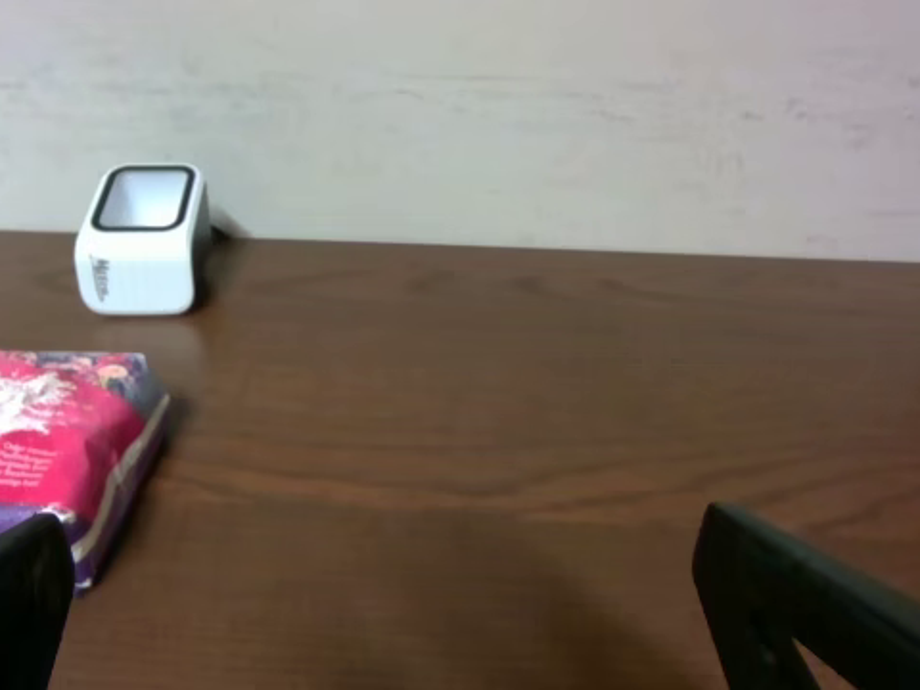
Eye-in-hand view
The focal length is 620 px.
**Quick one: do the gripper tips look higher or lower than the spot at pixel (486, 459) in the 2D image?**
lower

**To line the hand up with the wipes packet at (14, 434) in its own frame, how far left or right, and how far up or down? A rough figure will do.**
left: 0.16 m and down: 0.08 m

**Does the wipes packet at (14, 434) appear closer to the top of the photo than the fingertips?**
yes

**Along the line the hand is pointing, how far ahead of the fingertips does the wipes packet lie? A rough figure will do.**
approx. 0.16 m

